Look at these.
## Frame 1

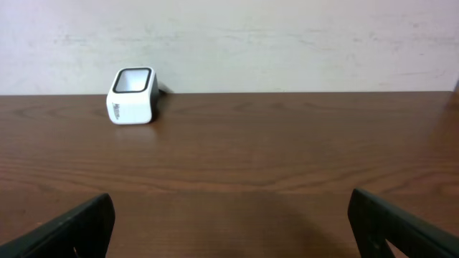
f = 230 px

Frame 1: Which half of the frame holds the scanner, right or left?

left

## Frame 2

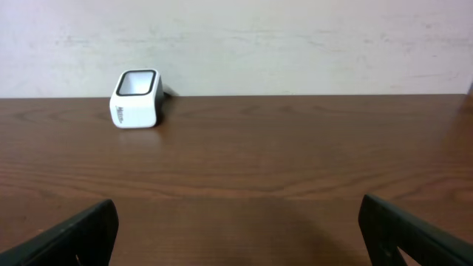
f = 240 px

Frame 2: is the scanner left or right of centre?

left

